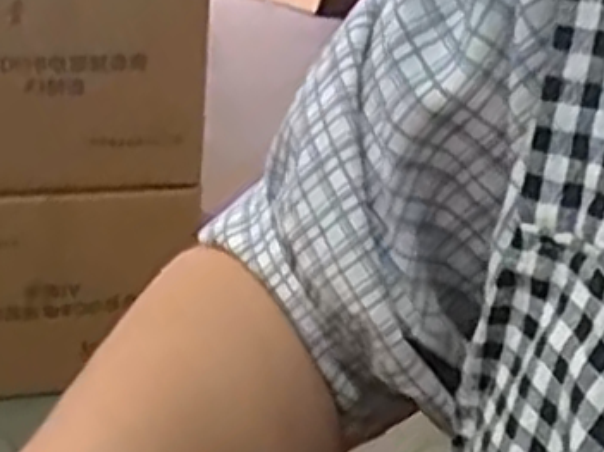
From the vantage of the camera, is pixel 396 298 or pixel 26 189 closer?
pixel 396 298

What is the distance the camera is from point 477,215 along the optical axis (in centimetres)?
30.0

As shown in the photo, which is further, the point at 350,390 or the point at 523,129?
the point at 350,390

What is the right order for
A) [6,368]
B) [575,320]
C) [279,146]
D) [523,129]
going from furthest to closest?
[6,368], [279,146], [523,129], [575,320]

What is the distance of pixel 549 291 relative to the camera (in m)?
0.249

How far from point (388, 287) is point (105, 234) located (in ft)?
4.333

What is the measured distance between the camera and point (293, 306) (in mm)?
350

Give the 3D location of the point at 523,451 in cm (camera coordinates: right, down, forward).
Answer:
(5.1, 5.2, 25.1)

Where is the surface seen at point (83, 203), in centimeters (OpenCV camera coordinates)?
(-32.0, -3.3, 157.1)

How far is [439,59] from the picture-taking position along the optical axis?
28.4cm

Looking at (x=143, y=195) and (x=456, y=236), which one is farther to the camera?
(x=143, y=195)

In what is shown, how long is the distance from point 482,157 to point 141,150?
1.319 m

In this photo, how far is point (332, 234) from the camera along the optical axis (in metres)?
0.318

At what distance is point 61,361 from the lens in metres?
1.731

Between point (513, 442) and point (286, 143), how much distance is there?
5.12 inches

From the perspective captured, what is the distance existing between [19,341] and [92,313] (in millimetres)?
120

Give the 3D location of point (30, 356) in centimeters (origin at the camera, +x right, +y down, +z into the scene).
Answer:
(-43.2, 20.8, 169.0)

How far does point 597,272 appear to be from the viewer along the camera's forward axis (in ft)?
0.765

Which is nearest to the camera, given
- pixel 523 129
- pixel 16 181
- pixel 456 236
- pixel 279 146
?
pixel 523 129

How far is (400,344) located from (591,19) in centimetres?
11.3

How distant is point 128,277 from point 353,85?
137.3 cm

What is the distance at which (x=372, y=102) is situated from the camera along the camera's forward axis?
322 mm

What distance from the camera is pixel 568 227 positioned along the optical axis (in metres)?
0.248
